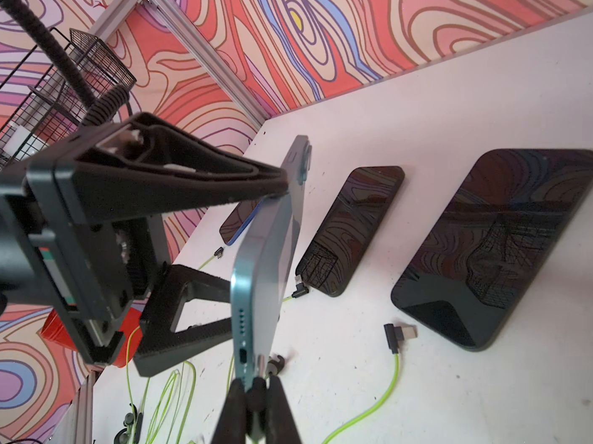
The length of the mid phone at <354, 228> is about 5.9 in.
Relative to the camera, the loose plug at <395, 335> sits at a depth of 8.5 in.
Going straight from the port at <242, 354> to the loose plug at <395, 335> covers 6.7 in.
Of the bent plug at <299, 290> and the port at <242, 354>, the one in front from the camera's view is the port.
In this image, the depth of the mid phone at <354, 228> is roughly 12.0 in.
